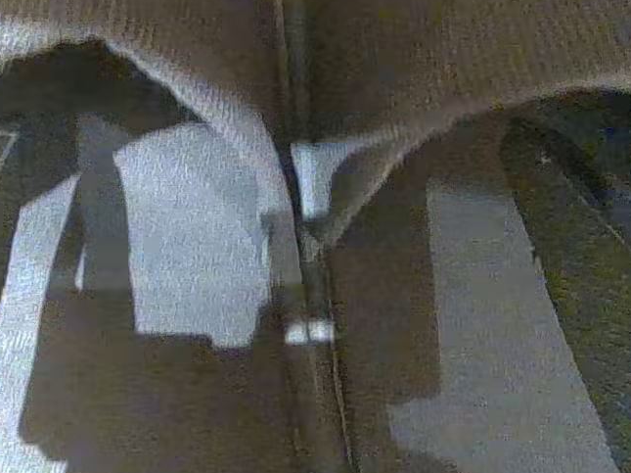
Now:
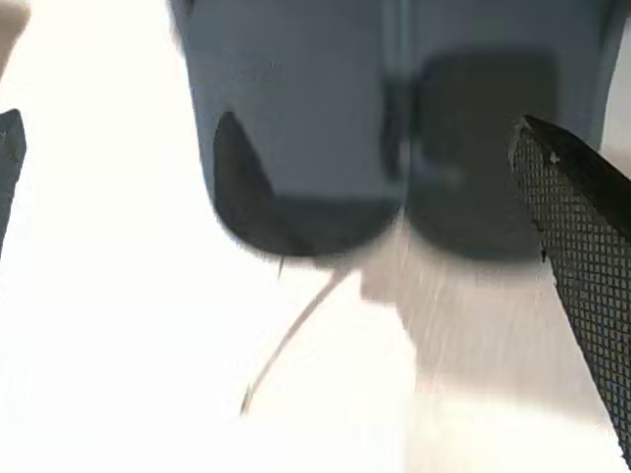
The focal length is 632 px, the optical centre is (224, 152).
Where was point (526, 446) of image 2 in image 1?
out of view
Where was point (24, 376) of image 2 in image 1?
out of view
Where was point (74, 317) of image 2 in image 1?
out of view
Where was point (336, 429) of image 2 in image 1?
out of view
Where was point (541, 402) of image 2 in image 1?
out of view
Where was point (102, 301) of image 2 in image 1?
out of view
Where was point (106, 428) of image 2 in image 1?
out of view
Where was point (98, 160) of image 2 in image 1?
out of view
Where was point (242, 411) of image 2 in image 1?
out of view
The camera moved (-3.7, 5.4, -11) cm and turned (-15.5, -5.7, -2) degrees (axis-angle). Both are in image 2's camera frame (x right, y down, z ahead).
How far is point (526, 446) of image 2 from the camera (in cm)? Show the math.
Same point in image 1: out of view, so can't triangulate
Depth: about 31.7 cm
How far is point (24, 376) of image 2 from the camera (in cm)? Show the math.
Same point in image 1: out of view, so can't triangulate
Depth: about 34.0 cm
